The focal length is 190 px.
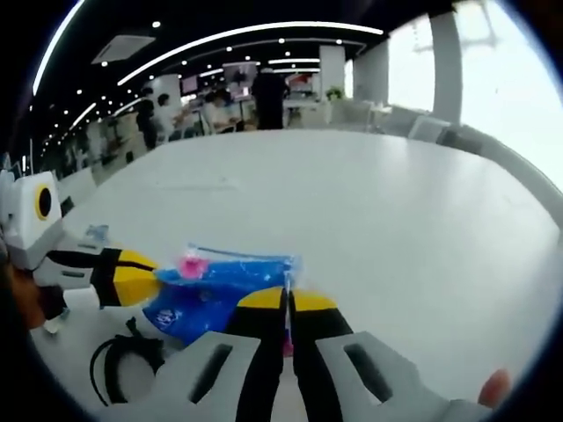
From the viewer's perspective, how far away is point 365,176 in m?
0.39

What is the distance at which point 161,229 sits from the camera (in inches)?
10.44

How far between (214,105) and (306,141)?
7.676ft

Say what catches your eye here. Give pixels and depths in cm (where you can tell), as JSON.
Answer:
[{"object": "looped black cable", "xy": [119, 365]}, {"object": "white table", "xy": [378, 211], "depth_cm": 28.3}, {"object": "blue plastic bag", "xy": [220, 286], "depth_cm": 12.7}]

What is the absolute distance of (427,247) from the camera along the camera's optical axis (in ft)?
0.67

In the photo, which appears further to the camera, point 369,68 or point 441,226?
point 369,68

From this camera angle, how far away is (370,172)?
1.354 ft

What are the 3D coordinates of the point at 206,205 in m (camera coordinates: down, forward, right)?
(-0.003, 0.323, -0.146)

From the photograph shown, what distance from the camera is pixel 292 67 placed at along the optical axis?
472.4cm

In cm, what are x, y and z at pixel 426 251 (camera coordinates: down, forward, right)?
(6.1, 19.8, 19.3)

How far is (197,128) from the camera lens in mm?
3143

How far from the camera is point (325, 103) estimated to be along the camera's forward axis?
2.59m

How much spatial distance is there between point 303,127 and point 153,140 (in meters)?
2.65

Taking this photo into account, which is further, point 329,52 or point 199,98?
point 329,52

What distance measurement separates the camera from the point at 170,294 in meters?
0.12

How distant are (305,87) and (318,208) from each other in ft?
20.37

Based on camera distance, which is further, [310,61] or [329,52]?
[310,61]

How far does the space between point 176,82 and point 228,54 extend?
5.943 ft
